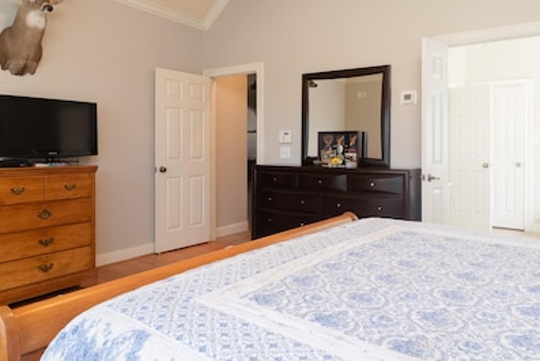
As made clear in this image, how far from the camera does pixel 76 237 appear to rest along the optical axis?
3.44 meters

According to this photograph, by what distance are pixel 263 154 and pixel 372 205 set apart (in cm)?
159

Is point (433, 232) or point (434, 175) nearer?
point (433, 232)

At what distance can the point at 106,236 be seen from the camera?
13.8 feet

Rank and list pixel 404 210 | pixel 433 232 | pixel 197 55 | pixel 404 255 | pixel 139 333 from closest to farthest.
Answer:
1. pixel 139 333
2. pixel 404 255
3. pixel 433 232
4. pixel 404 210
5. pixel 197 55

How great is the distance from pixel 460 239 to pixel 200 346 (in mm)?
1306

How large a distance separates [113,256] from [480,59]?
532 centimetres

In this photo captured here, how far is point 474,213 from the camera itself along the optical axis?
4995 millimetres

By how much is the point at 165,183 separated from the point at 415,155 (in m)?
2.73

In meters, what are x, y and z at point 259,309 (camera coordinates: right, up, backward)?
(-0.02, -0.30, -0.96)

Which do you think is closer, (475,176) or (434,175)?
(434,175)

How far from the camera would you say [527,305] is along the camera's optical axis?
0.97 meters

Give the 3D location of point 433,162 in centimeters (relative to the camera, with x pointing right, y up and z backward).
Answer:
(137, 15, -324)

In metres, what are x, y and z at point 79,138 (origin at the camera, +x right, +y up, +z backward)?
(-1.73, 0.40, -3.77)

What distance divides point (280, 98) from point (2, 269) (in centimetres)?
288

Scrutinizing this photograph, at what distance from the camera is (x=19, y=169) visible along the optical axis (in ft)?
10.0

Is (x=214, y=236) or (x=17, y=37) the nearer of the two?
(x=17, y=37)

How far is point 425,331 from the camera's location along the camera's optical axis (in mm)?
842

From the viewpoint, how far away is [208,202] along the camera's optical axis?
5.07 meters

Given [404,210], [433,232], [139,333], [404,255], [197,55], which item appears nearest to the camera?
[139,333]

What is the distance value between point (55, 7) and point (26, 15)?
0.53 meters

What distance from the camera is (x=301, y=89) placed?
4.22m

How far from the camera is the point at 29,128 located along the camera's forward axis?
3.41 metres
